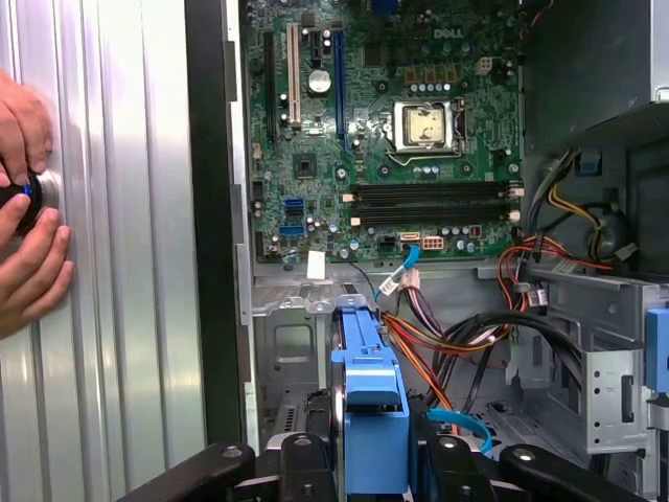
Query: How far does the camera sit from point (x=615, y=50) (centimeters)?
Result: Approx. 26.4 centimeters.
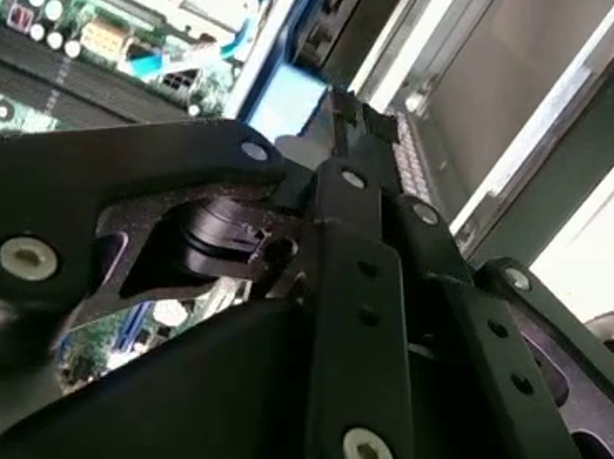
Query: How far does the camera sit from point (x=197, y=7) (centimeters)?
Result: Approx. 32.8 centimeters.
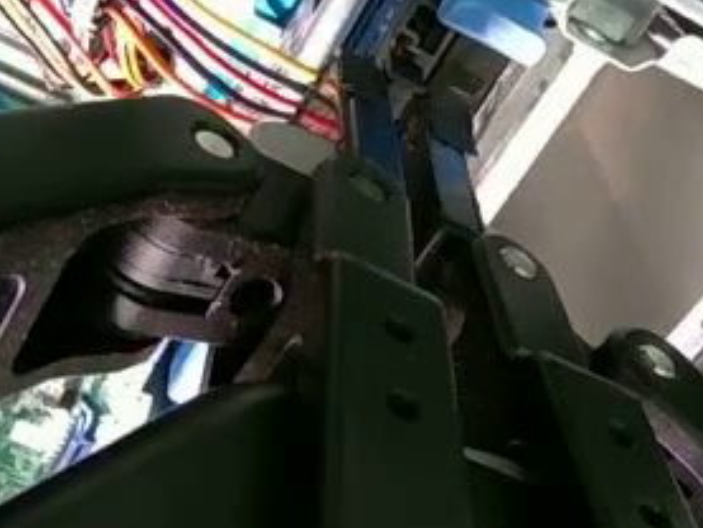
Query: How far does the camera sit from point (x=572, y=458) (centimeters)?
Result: Approx. 9.1 centimeters.
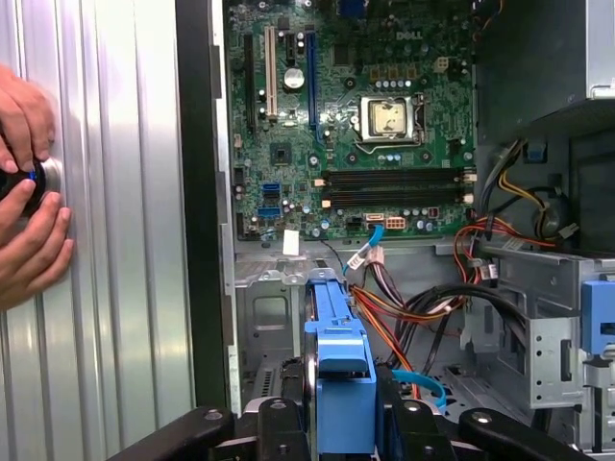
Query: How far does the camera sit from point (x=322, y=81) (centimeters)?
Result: Approx. 38.6 centimeters.
